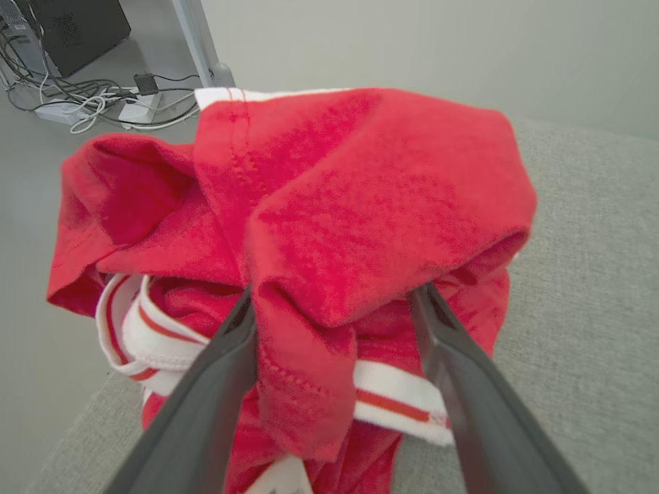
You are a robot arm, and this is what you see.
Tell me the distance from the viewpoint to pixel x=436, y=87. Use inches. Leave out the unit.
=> 23.3
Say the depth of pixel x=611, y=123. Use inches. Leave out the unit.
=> 19.8
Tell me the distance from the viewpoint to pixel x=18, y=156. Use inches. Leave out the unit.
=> 43.9
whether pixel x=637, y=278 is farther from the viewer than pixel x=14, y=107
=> No
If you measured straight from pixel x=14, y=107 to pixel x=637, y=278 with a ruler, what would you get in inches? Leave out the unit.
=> 79.6
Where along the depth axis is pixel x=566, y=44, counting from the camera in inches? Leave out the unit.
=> 18.3
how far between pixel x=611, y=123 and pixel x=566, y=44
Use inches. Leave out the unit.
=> 5.9
